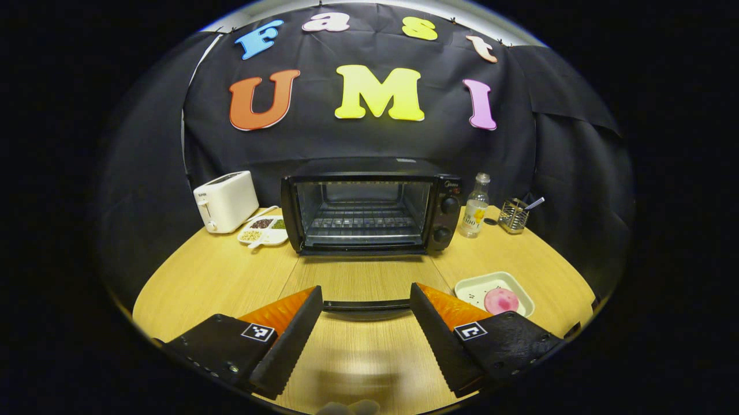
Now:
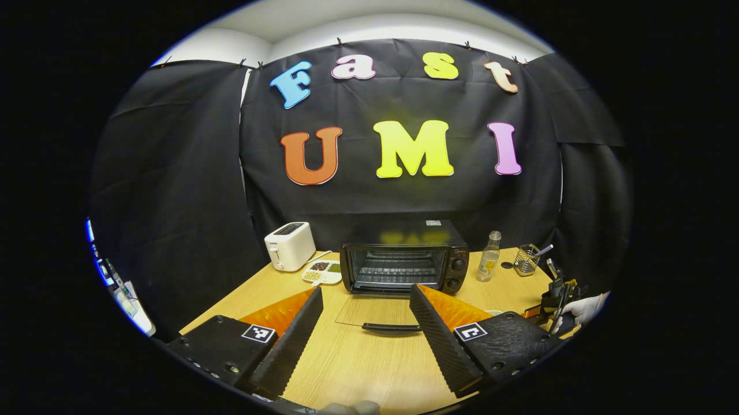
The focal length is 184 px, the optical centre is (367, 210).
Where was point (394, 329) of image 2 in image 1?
[369, 308]
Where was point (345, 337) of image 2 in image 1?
hidden
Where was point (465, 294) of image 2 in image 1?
[454, 253]
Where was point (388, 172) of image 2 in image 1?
[349, 112]
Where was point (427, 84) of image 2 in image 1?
[402, 40]
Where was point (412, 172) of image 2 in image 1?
[377, 113]
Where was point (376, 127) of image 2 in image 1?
[340, 69]
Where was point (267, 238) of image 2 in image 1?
[196, 190]
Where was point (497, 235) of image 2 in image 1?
[485, 177]
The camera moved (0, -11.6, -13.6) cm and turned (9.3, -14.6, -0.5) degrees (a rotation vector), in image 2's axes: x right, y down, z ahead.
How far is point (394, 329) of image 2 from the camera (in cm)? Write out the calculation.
Same point in image 1: (369, 308)
Lens distortion: too large to triangulate
Depth by eye ≈ 32.5 cm
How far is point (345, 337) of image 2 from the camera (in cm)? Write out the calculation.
Same point in image 1: hidden, so can't triangulate
Depth by eye ≈ 33.5 cm
